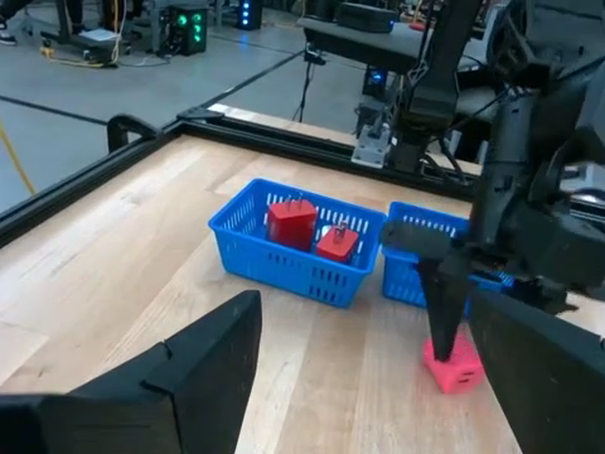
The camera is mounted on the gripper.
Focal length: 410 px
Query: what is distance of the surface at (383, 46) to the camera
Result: I'd estimate 96.4 cm.
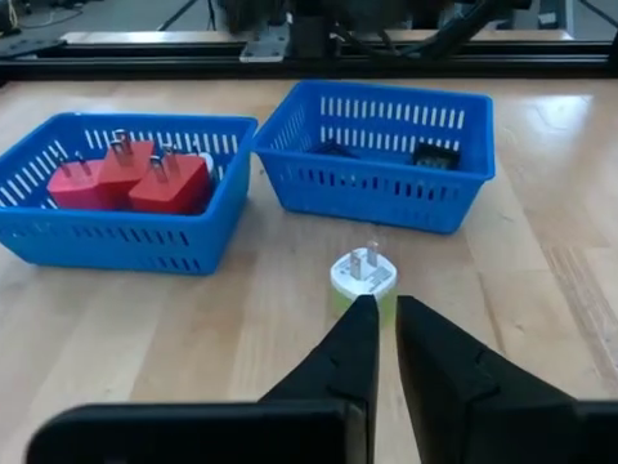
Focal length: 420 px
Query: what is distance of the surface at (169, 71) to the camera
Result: I'd estimate 50.0 cm.
